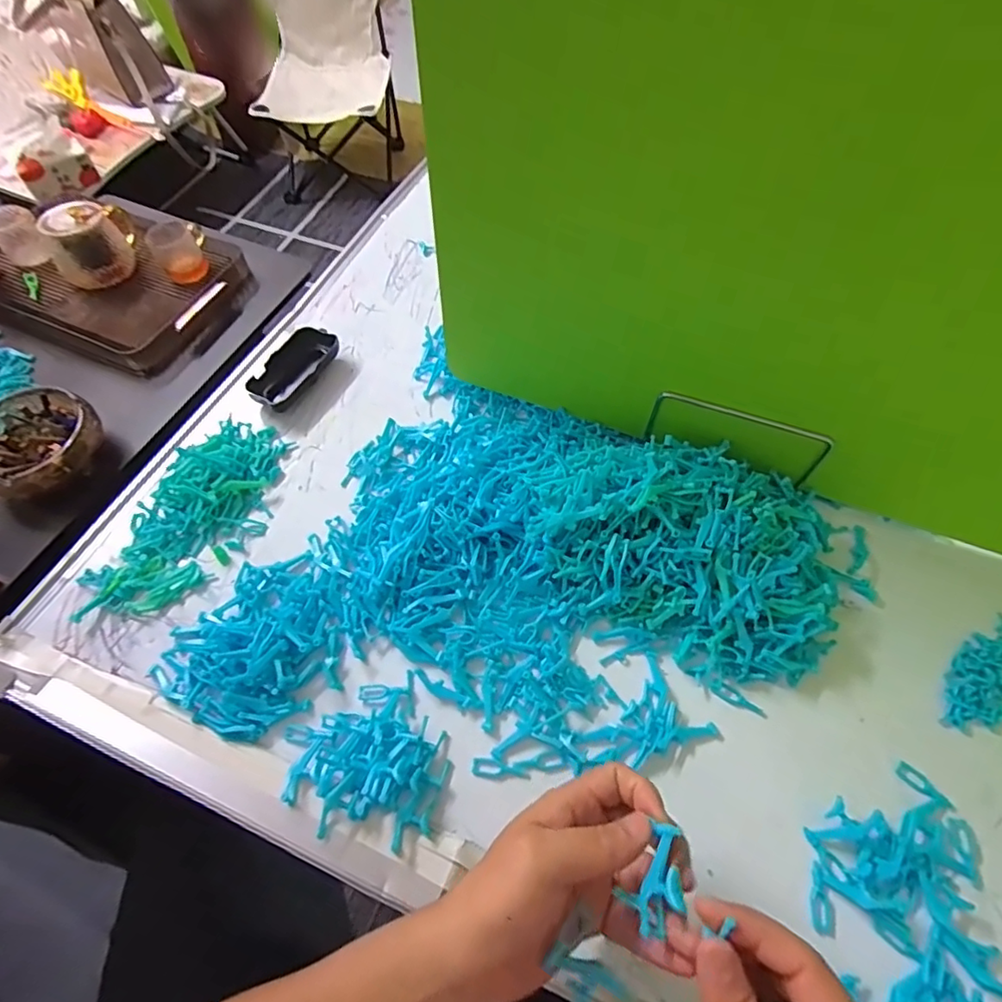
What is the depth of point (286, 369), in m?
0.589
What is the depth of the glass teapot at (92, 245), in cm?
79.4
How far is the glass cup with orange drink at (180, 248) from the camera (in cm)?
80.9
